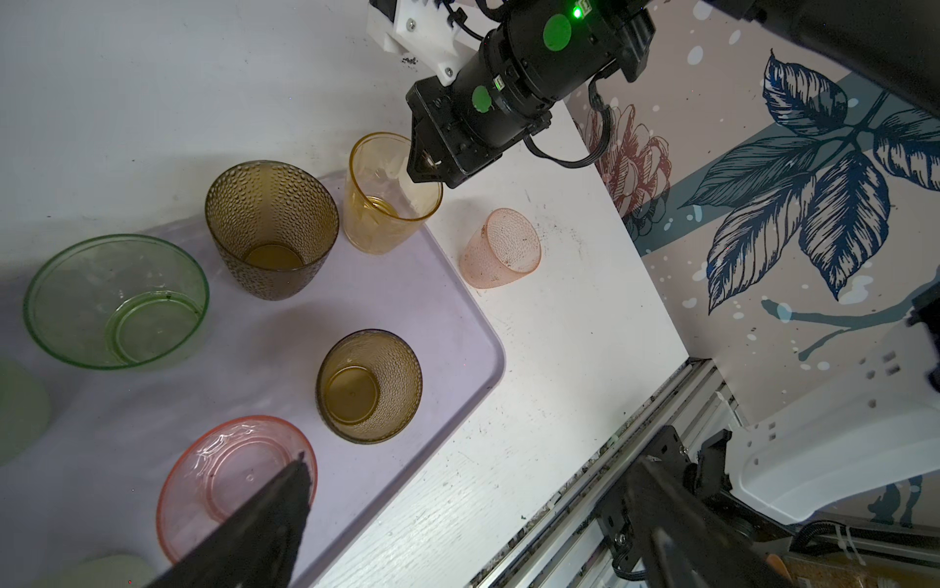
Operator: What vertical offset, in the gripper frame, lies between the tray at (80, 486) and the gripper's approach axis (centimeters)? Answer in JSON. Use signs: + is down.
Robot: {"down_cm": 10.7}
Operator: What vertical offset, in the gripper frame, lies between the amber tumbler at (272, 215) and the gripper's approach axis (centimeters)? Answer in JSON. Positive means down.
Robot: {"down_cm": -1.5}
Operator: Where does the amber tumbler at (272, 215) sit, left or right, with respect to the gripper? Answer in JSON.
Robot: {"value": "left"}
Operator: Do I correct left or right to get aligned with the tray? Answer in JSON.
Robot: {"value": "left"}
